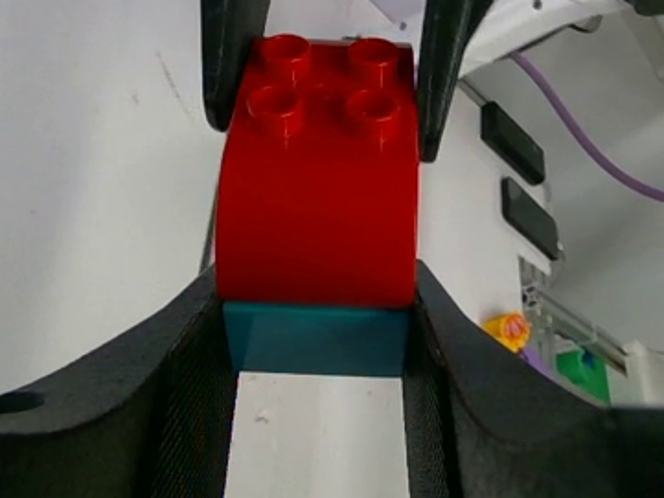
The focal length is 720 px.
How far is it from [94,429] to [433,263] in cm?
77.7

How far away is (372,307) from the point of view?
11.7 cm

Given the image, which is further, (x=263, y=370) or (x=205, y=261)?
(x=205, y=261)

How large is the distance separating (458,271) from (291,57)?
2.498ft

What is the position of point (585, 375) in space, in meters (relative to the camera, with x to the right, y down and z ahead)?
(0.355, 0.176, 1.013)

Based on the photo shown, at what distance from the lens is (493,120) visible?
102.9 cm

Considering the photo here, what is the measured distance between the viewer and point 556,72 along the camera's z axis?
1087mm

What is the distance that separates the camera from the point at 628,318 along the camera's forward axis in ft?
5.29

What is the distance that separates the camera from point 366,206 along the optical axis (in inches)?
4.42

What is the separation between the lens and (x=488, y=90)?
106.1 cm

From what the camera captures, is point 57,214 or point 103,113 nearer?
point 57,214

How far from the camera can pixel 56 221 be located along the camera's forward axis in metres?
0.49

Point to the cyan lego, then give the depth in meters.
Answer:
(313, 337), 0.122 meters

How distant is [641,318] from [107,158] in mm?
1377

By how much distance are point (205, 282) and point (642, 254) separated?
1492mm

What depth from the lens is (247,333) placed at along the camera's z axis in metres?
0.12

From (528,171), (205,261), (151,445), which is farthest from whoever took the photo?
(528,171)

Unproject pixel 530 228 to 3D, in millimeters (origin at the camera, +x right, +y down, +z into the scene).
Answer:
(288, -30, 1037)
